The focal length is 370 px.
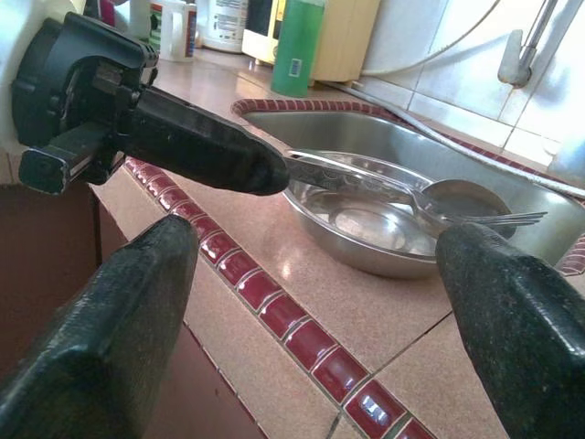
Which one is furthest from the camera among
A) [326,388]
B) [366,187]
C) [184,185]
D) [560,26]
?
[560,26]

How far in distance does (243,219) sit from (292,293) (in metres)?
0.071

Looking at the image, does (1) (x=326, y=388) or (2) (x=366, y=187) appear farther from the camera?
(2) (x=366, y=187)

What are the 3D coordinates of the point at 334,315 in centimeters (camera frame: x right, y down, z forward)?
(2.0, 5.1, 18.3)

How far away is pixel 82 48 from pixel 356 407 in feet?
0.550

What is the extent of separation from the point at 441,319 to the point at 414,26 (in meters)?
0.629

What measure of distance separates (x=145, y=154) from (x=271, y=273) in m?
0.089

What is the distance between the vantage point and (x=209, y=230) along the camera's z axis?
8.76 inches

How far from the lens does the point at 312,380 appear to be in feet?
0.517

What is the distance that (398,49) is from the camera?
2.288 ft

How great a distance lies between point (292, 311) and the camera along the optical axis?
0.585 ft

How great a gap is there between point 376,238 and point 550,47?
49.1cm

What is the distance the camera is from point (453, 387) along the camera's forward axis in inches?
6.29

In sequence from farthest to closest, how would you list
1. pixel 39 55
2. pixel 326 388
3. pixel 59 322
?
1. pixel 326 388
2. pixel 39 55
3. pixel 59 322

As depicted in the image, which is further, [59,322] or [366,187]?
[366,187]

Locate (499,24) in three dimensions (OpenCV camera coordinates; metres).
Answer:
(0.321, -0.294, 0.572)

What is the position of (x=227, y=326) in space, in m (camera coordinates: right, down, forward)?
(-0.036, 0.063, 0.205)

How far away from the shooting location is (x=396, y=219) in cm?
28.0

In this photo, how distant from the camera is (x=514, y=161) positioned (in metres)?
0.541

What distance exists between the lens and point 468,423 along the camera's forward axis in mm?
146

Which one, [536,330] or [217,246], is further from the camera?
[217,246]

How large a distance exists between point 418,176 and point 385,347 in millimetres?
169

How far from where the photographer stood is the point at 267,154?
0.560ft
